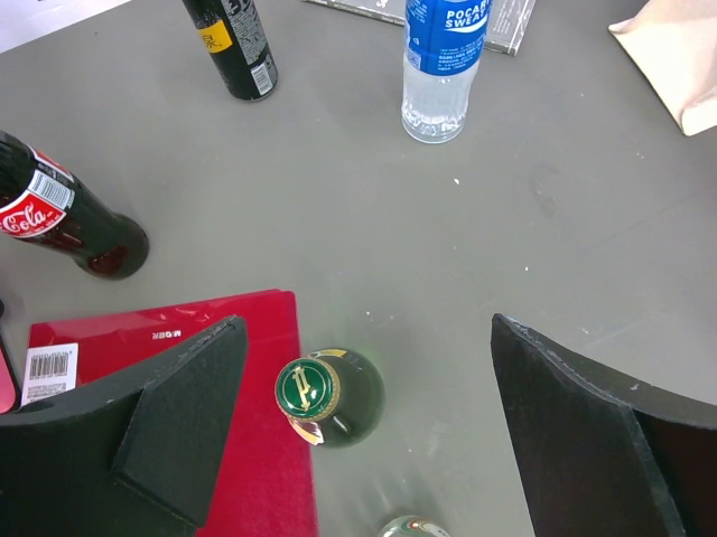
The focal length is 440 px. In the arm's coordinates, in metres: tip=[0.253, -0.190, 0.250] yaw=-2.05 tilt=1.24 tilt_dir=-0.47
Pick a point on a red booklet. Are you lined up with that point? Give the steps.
Red booklet: at (264, 486)
Going straight down, the gripper lands at: (379, 392)
Offset right in the picture ~ -0.091 m
Offset up in the picture ~ -0.071 m
Picture right, in the arm's axes = (cos(yaw), sin(yaw)) = (cos(-2.05), sin(-2.05)) = (-0.461, -0.887)
Picture up, in the arm's axes = (-sin(yaw), cos(yaw)) = (0.887, -0.461)
Move = offset right * picture right + offset up * picture up = -0.091 * (-0.461, -0.887) + (-0.071) * (0.887, -0.461) = (-0.021, 0.113) m
Target = tip + move = (0.253, -0.190) + (-0.021, 0.113) = (0.232, -0.077) m
Distance to move = sqrt((-0.021)**2 + 0.113**2) = 0.115 m
Lined up (within 0.02 m)? 0.115 >= 0.02, so no
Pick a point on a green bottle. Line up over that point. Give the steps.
Green bottle: at (329, 391)
Going straight down, the gripper lands at: (379, 392)
Offset right in the picture ~ -0.019 m
Offset up in the picture ~ -0.016 m
Picture right, in the arm's axes = (cos(yaw), sin(yaw)) = (cos(-2.05), sin(-2.05)) = (-0.461, -0.887)
Picture up, in the arm's axes = (-sin(yaw), cos(yaw)) = (0.887, -0.461)
Move = offset right * picture right + offset up * picture up = -0.019 * (-0.461, -0.887) + (-0.016) * (0.887, -0.461) = (-0.005, 0.024) m
Target = tip + move = (0.253, -0.190) + (-0.005, 0.024) = (0.248, -0.166) m
Distance to move = sqrt((-0.005)**2 + 0.024**2) = 0.025 m
Lined up before the move (within 0.02 m)? 0.025 >= 0.02, so no
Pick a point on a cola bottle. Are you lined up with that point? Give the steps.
Cola bottle: at (48, 209)
Going straight down, the gripper lands at: (379, 392)
Offset right in the picture ~ -0.222 m
Offset up in the picture ~ 0.108 m
Picture right, in the arm's axes = (cos(yaw), sin(yaw)) = (cos(-2.05), sin(-2.05)) = (-0.461, -0.887)
Picture up, in the arm's axes = (-sin(yaw), cos(yaw)) = (0.887, -0.461)
Move = offset right * picture right + offset up * picture up = -0.222 * (-0.461, -0.887) + 0.108 * (0.887, -0.461) = (0.198, 0.147) m
Target = tip + move = (0.253, -0.190) + (0.198, 0.147) = (0.451, -0.043) m
Distance to move = sqrt(0.198**2 + 0.147**2) = 0.247 m
Lined up (within 0.02 m)? 0.247 >= 0.02, so no
